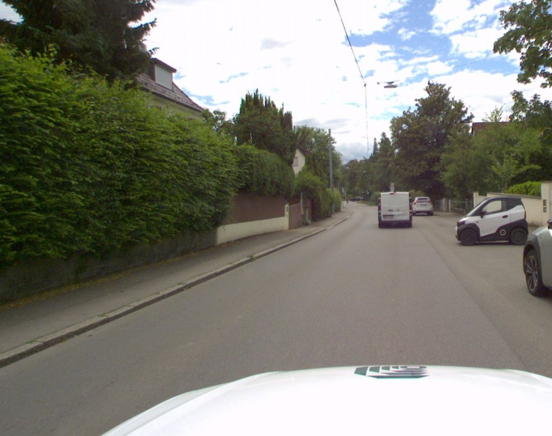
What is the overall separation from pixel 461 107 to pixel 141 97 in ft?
144

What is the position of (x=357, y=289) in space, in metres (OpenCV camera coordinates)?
(1.44, 1.21, 7.49)

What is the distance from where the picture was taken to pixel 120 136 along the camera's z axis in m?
9.04

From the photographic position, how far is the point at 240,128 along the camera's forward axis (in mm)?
21058

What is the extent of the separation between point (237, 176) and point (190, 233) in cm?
339

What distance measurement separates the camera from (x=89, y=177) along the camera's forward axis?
830 cm

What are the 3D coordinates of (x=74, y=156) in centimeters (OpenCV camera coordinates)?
(-305, -100, 804)

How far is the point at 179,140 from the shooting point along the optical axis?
1067cm

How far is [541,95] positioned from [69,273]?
17354mm

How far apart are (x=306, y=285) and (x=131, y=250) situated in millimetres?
4377

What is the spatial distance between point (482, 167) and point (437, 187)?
715 inches

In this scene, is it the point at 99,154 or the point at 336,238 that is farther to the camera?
the point at 336,238

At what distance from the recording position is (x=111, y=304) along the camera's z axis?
7753 millimetres

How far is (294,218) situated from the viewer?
26.2m

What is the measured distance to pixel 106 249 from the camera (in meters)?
9.28

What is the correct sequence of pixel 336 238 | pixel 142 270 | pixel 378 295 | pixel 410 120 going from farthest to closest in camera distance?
pixel 410 120 → pixel 336 238 → pixel 142 270 → pixel 378 295

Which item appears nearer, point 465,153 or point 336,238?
point 336,238

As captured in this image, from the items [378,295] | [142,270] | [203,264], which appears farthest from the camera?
[203,264]

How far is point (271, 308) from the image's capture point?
6.72 m

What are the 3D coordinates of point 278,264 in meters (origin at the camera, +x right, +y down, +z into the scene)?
(0.20, 1.16, 11.54)

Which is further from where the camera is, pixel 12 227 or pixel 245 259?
pixel 245 259

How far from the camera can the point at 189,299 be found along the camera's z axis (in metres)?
8.16

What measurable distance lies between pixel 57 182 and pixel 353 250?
8090 mm
